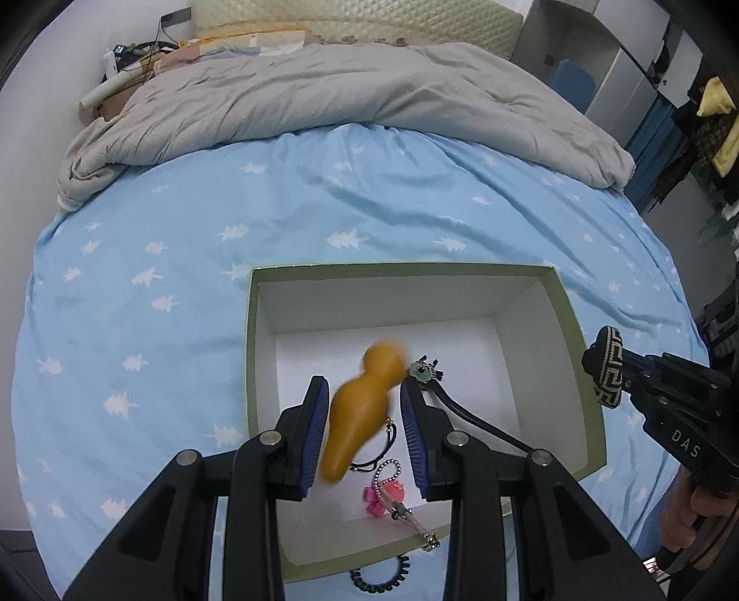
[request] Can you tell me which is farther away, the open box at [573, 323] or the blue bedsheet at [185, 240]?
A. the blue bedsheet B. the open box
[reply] A.
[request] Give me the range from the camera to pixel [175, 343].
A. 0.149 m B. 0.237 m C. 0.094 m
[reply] B.
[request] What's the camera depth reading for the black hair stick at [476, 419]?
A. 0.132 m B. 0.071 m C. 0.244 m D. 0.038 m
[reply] C.
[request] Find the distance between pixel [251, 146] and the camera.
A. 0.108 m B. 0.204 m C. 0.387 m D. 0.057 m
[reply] C.
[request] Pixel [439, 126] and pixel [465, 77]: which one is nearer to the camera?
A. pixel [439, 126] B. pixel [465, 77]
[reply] A.
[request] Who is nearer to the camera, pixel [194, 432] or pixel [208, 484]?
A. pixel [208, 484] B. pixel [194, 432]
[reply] A.
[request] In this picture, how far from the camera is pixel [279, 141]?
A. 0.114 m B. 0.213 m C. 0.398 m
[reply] C.
